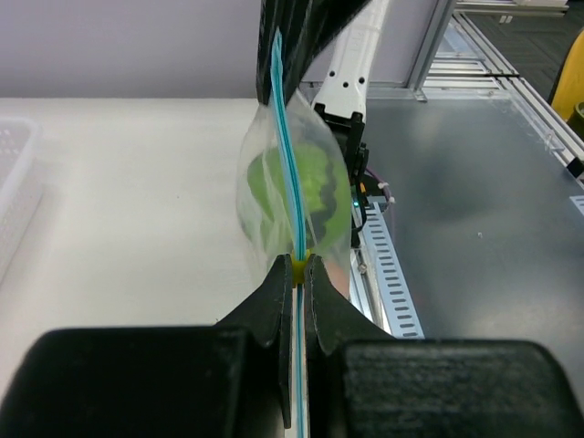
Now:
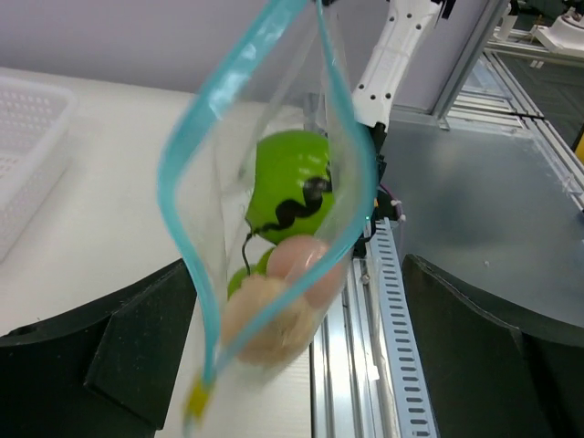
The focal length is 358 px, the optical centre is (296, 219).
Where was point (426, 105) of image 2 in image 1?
[401, 78]
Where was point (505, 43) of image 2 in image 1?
[472, 2]
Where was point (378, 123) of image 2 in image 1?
[354, 113]
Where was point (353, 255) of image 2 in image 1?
[350, 247]
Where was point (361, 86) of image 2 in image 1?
[332, 73]
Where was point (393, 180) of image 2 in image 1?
[379, 163]
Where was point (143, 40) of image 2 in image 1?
[100, 49]
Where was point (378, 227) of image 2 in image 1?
[368, 213]
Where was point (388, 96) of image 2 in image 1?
[361, 80]
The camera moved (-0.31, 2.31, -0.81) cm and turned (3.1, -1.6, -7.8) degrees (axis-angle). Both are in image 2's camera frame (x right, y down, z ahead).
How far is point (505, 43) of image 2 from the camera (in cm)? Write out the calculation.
In image 1: (472, 2)
Lens distortion: small
Without the rotation = (472, 2) rotated by (-3.1, 1.6, 7.8) degrees = (506, 50)
Parallax in y = 50 - 43 = 7 px, too small to triangulate
Depth ≈ 106.7 cm
